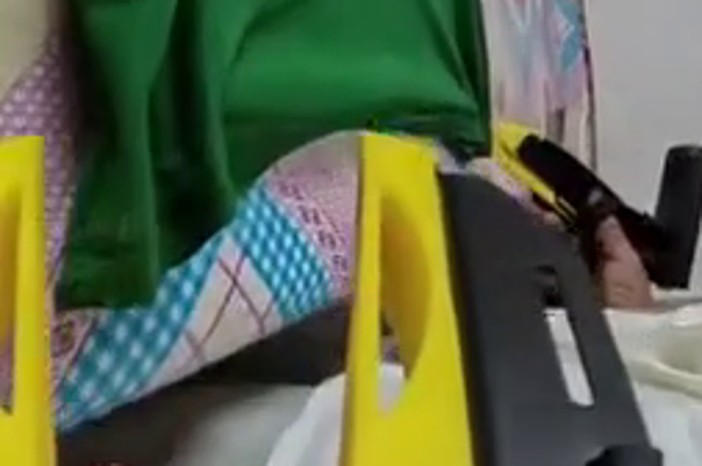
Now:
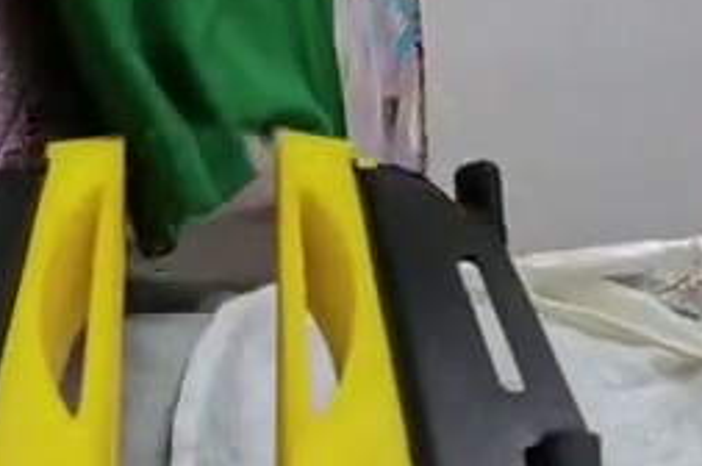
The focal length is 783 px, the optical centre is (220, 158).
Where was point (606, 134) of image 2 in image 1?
out of view
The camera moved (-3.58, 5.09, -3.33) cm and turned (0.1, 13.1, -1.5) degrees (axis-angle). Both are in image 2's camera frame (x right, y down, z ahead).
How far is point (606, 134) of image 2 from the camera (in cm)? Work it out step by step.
Same point in image 1: out of view, so can't triangulate
Depth by eye ≈ 159.8 cm
